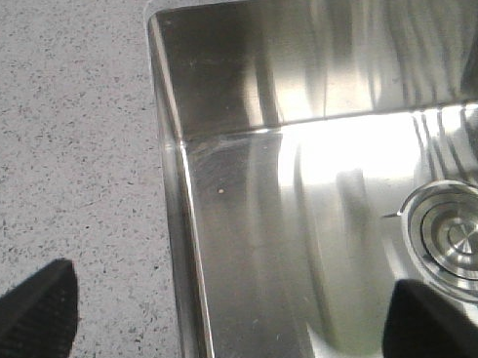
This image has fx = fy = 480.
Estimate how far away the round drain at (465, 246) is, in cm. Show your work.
Actual size ≈ 12.6 cm
Edge pixels: (453, 181), (477, 303)
Apparent size = sqrt((477 - 453)^2 + (303 - 181)^2) = 124 px
Distance from the camera = focal length * actual size / apparent size = 480 * 12.6 / 124 = 48.8 cm
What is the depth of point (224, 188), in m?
0.50
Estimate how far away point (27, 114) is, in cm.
32.5
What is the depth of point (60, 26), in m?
0.37
